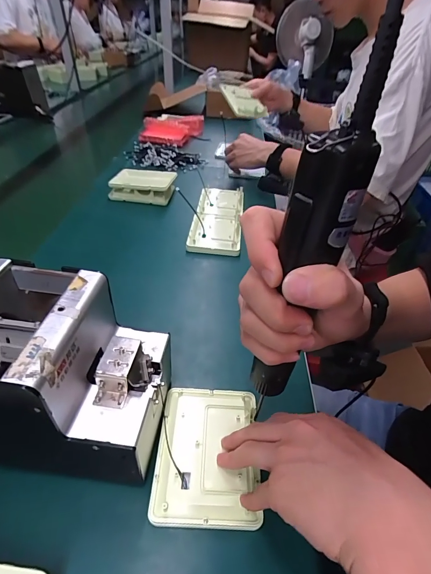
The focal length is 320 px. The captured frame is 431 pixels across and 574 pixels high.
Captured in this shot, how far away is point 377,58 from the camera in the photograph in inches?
6.16

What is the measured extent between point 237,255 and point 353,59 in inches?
21.92

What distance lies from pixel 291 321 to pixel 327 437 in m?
0.081

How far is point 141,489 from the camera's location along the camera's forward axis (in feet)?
0.872

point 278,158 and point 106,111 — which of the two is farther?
point 106,111

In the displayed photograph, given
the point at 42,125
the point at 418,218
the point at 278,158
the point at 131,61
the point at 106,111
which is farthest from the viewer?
the point at 131,61

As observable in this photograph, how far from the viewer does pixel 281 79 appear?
4.582ft

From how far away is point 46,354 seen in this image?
20.7 cm

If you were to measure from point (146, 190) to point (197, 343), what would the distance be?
1.417ft

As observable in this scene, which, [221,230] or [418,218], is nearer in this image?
[221,230]

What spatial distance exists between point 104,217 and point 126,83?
193.5cm

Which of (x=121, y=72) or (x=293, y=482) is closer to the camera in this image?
(x=293, y=482)

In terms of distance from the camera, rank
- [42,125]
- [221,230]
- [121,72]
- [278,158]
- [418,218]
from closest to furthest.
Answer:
[221,230] < [278,158] < [42,125] < [418,218] < [121,72]

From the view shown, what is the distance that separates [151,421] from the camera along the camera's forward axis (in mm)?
278

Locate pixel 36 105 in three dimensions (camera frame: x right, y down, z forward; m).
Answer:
(-0.624, -0.616, 1.221)

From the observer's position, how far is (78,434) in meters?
0.229

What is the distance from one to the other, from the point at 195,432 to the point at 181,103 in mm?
1387

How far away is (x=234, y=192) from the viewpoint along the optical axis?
0.766 meters

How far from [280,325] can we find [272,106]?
3.145ft

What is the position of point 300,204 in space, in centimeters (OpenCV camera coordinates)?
(4.5, -4.2, 17.5)

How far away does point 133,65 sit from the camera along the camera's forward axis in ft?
8.114

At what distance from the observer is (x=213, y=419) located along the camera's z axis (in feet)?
1.022

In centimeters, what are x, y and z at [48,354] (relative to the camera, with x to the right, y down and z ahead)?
(-11.2, 4.7, 20.8)
